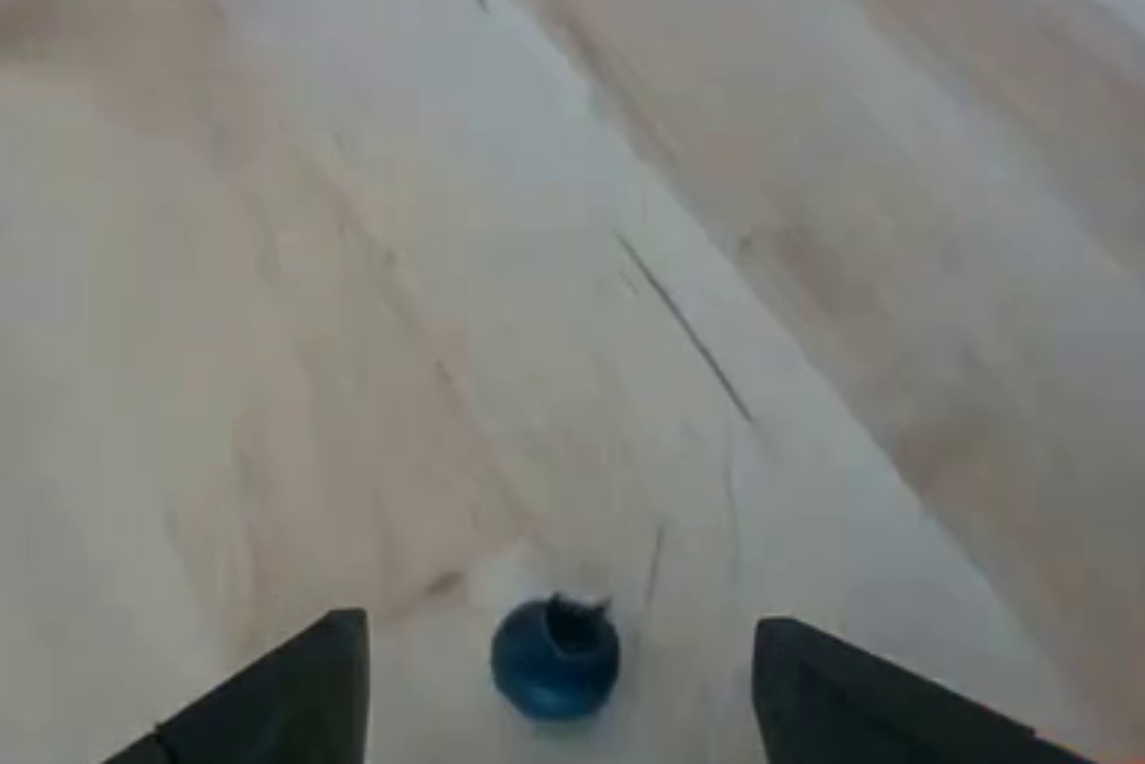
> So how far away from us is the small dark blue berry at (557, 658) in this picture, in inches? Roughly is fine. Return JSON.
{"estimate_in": 4}
